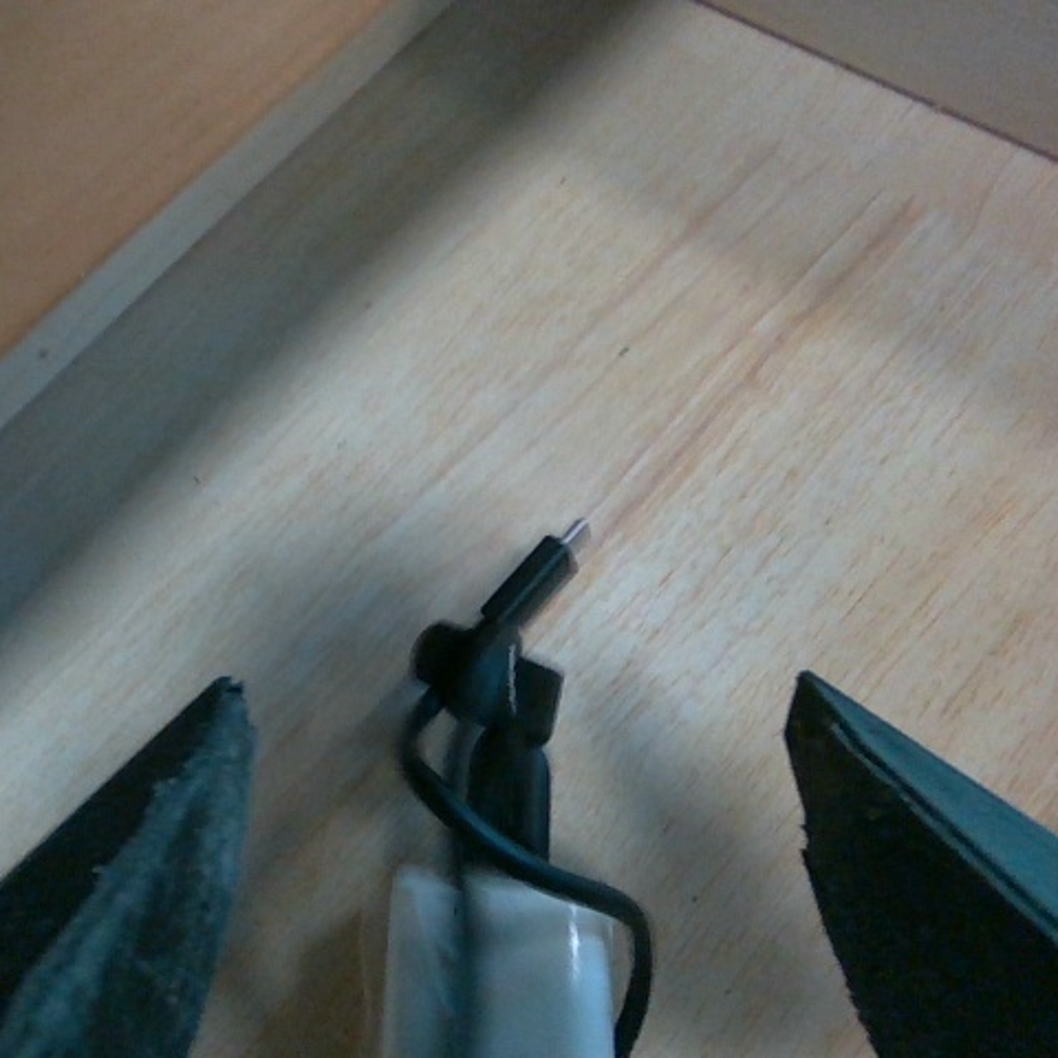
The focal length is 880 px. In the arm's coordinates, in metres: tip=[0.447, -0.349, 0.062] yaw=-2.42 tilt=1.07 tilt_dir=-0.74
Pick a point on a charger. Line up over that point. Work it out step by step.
Charger: pixel (486, 968)
Where the gripper would land: (525, 839)
Gap right in the image ≈ -0.006 m
Gap up in the image ≈ -0.022 m
Image right, in the arm's axes = (cos(yaw), sin(yaw)) = (cos(-2.42), sin(-2.42)) = (-0.751, -0.661)
Image up, in the arm's axes = (-sin(yaw), cos(yaw)) = (0.661, -0.751)
Move = gap right · image right + gap up · image up = -0.006 · (-0.751, -0.661) + (-0.022) · (0.661, -0.751) = (-0.010, 0.020) m
Target = tip + move = (0.447, -0.349) + (-0.010, 0.020) = (0.437, -0.329) m
Distance to move = √((-0.010)² + 0.020²) = 0.022 m
Lined up already (within 0.02 m)? 0.022 ≥ 0.02, so no
